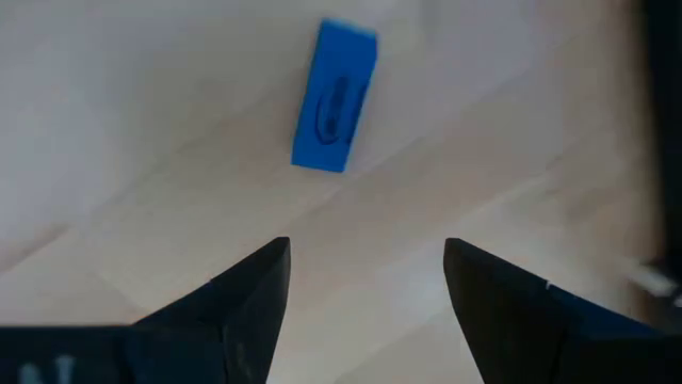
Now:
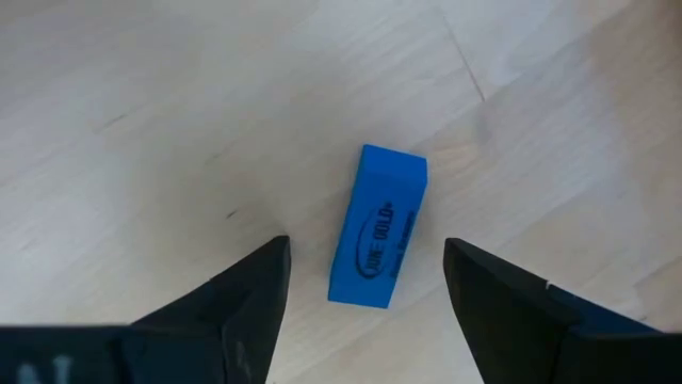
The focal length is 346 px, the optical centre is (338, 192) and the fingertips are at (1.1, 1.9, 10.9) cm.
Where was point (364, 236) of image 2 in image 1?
[322, 107]
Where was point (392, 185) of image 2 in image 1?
[346, 60]
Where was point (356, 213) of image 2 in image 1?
[315, 88]
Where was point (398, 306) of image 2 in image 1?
[352, 171]
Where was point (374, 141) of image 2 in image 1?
[332, 17]
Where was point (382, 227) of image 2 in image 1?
[337, 98]
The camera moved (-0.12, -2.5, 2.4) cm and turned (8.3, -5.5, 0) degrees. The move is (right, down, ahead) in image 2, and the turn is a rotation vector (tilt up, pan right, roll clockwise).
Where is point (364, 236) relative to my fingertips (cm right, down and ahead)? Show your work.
Same point in image 1: (322, 107)
Lens distortion: small
Corrected for the turn = (322, 107) rotated by (-8.3, 5.5, 0) degrees = (355, 159)
Parallax in y = 159 − 236 = -77 px
Pixels from centre = 159 − 192 = -33 px
Depth = (focal length × move down − pixels from centre × move ahead) ÷ parallax = (346 × (-2.5) − (-33) × 2.4) ÷ (-77) = (-865 − (-79.2)) ÷ (-77) = -785.8 ÷ (-77) = 10.2 cm
Right of the camera = (x − centre x) × depth ÷ focal length = (364 − 338) × 10.2 ÷ 346 = 0.8 cm
Down from the camera = (y − centre y) × depth ÷ focal length = (236 − 192) × 10.2 ÷ 346 = 1.3 cm
Offset = (right, down, depth) − fingertips = (0.8, 1.3, 10.2) − (1.1, 1.9, 10.9) = (-0.3, -0.6, -0.7) cm
Would the fingertips close on that exact spot? yes
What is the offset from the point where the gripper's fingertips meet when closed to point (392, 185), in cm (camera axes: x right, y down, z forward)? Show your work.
Same point in image 1: (346, 60)
Lens distortion: small
Corrected for the turn = (346, 60) rotated by (-8.3, 5.5, 0) degrees = (378, 114)
Parallax in y = 114 − 185 = -71 px
Pixels from centre = 114 − 192 = -78 px
Depth = (focal length × move down − pixels from centre × move ahead) ÷ parallax = (346 × (-2.5) − (-78) × 2.4) ÷ (-71) = (-865 − (-187.2)) ÷ (-71) = -677.8 ÷ (-71) = 9.5 cm
Right of the camera = (x − centre x) × depth ÷ focal length = (392 − 338) × 9.5 ÷ 346 = 1.5 cm
Down from the camera = (y − centre y) × depth ÷ focal length = (185 − 192) × 9.5 ÷ 346 = -0.2 cm
Offset = (right, down, depth) − fingertips = (1.5, -0.2, 9.5) − (1.1, 1.9, 10.9) = (0.4, -2.1, -1.4) cm
Would the fingertips close on that exact spot? no
